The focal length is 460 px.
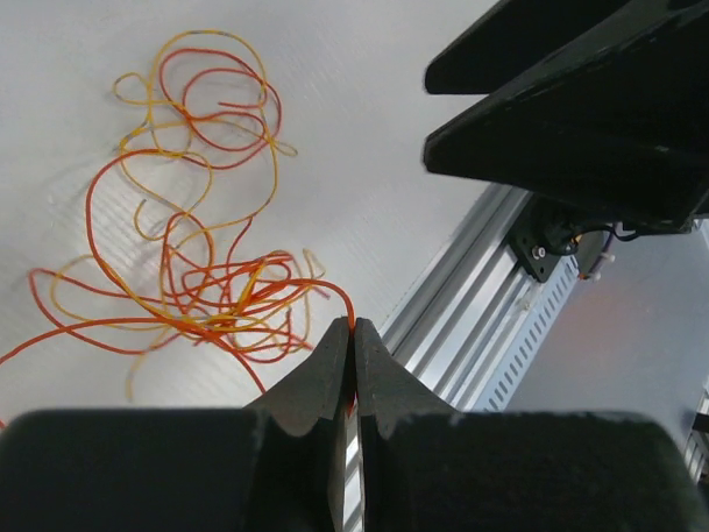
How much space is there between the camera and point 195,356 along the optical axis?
0.280m

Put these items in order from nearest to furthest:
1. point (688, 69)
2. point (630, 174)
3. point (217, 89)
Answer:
point (688, 69) → point (630, 174) → point (217, 89)

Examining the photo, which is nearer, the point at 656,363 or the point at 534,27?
the point at 534,27

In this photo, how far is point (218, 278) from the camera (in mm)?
288

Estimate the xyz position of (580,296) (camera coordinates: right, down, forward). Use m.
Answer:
(0.256, 0.035, 0.520)

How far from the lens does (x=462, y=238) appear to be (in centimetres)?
41.5

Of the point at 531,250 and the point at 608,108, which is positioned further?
the point at 531,250

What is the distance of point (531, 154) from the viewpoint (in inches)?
5.52

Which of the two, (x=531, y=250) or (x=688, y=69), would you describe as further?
(x=531, y=250)

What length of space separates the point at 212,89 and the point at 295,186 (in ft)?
0.264

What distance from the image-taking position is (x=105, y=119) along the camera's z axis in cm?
25.4

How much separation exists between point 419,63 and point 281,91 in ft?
0.445

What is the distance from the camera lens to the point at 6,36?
0.231 metres

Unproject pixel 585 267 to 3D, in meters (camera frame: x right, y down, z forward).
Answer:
(0.264, 0.001, 0.526)

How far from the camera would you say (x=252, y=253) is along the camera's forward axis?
301 millimetres

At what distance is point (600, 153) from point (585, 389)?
0.469m

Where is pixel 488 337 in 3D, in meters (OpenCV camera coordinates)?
(0.124, 0.068, 0.430)

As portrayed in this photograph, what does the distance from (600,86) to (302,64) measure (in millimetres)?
246

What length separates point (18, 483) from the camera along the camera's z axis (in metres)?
0.029

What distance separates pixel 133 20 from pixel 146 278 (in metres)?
0.151

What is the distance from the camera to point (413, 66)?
0.381 metres

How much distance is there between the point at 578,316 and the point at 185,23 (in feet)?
1.559

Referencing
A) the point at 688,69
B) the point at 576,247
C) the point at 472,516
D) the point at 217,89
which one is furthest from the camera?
the point at 576,247
